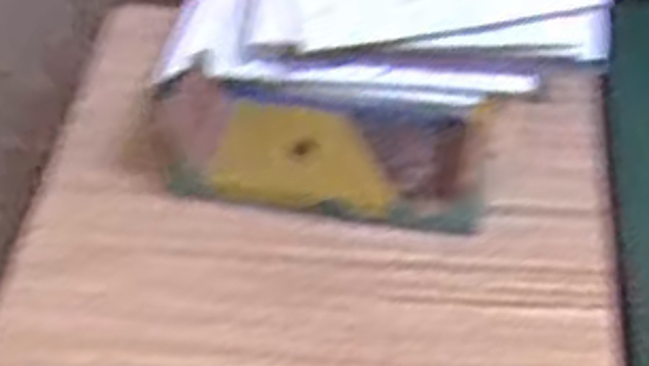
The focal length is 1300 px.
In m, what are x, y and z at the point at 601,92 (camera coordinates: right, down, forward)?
(0.225, -0.074, 1.054)

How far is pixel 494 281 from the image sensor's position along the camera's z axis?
2.896 feet

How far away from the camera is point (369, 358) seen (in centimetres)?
83.0

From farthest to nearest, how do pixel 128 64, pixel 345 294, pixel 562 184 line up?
pixel 128 64 → pixel 562 184 → pixel 345 294

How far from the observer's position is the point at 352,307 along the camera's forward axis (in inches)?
34.00

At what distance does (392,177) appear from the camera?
95.4 centimetres

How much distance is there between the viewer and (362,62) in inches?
39.42

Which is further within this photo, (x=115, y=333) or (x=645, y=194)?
(x=645, y=194)

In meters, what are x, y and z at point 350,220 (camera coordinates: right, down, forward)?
(0.019, 0.027, 0.948)

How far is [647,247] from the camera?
1007 millimetres

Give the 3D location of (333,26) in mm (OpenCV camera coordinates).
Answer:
(7, -120, 998)

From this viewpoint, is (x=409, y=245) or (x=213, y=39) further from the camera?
(x=213, y=39)

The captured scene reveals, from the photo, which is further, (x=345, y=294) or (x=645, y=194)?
(x=645, y=194)

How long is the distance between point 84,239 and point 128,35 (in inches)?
8.90

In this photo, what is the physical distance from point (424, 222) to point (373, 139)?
90 millimetres

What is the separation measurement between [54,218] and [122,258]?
0.068m

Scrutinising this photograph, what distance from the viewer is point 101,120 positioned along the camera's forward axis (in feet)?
3.373

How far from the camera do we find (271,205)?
3.167 feet

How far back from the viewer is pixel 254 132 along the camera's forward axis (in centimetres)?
98.6

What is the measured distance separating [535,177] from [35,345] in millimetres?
383

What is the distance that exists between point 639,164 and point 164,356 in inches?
17.21

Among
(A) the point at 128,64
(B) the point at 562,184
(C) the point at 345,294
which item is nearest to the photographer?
(C) the point at 345,294

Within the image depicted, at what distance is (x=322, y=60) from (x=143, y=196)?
0.557 feet
